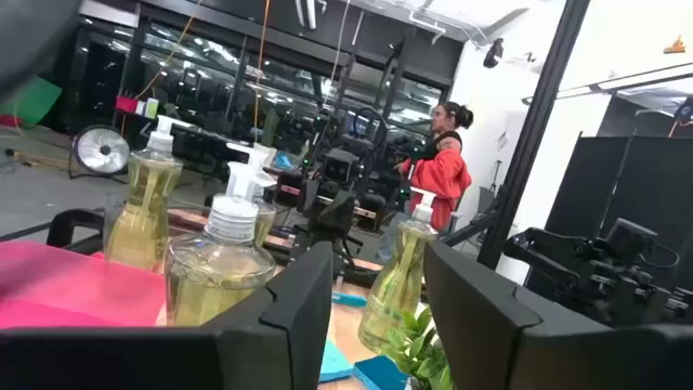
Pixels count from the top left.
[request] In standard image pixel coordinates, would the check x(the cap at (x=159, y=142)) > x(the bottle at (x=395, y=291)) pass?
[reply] No.
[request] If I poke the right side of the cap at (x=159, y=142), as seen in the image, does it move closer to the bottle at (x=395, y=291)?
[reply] No.
